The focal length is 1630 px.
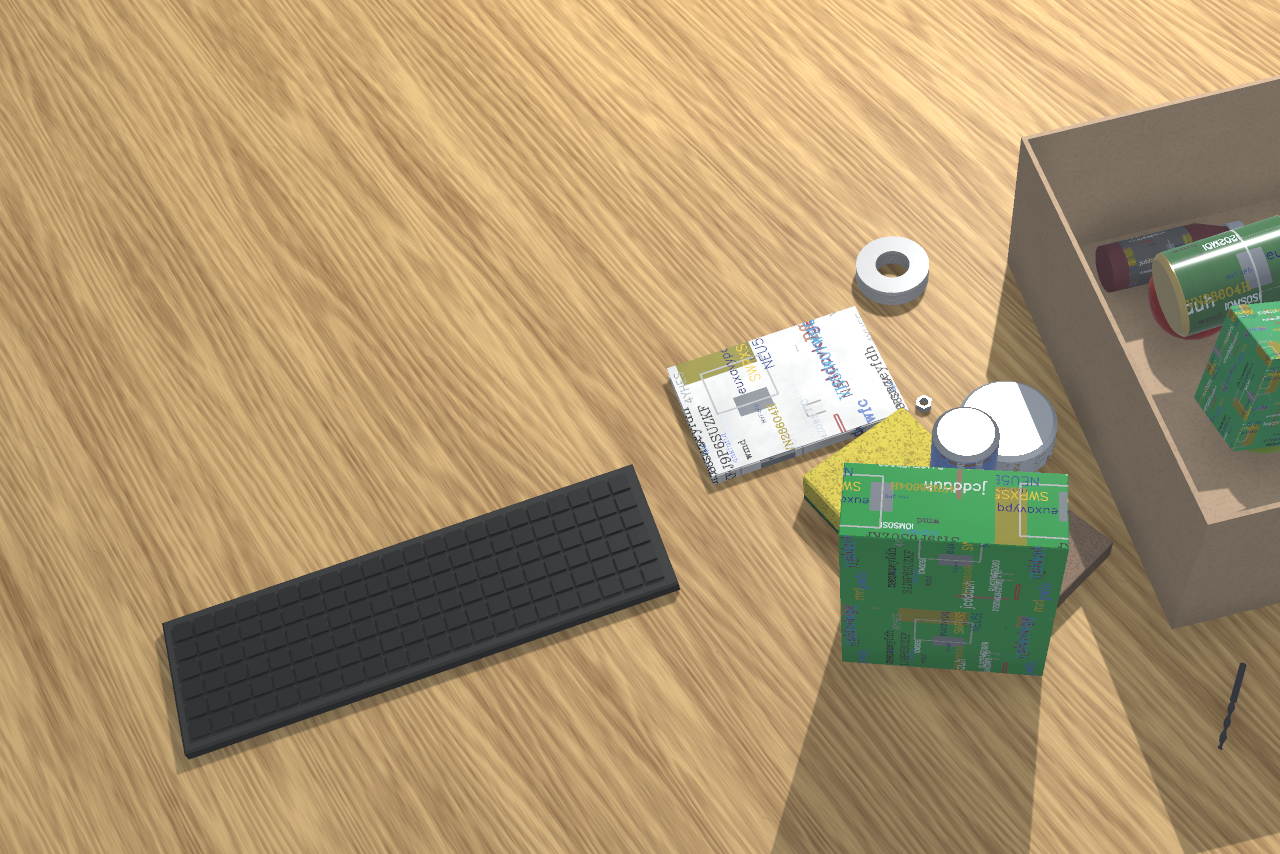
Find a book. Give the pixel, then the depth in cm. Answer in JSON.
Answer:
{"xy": [785, 394], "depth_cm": 147.5}

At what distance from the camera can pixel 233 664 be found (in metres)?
1.386

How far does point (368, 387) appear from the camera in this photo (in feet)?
5.086

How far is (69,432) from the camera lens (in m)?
1.562

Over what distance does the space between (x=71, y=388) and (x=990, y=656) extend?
35.94 inches

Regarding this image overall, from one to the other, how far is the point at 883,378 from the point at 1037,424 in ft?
0.483

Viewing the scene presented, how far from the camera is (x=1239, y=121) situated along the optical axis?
1441 mm

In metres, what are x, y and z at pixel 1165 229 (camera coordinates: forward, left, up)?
(1.540, -0.497, 0.187)

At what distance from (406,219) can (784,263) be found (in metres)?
0.392

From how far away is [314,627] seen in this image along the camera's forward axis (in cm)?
139.4

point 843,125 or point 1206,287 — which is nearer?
point 1206,287

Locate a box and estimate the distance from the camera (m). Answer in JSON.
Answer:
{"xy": [951, 566], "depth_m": 1.179}

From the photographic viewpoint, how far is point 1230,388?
4.192ft

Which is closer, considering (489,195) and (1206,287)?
(1206,287)

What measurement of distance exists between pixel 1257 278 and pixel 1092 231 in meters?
0.219

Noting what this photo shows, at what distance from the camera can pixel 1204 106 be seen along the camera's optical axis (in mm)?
1415

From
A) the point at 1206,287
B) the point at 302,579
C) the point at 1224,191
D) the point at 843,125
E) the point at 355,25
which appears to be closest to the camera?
the point at 1206,287

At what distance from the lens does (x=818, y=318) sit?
1.518m

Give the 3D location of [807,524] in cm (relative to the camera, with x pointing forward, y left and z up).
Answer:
(141.3, -14.5, -8.5)
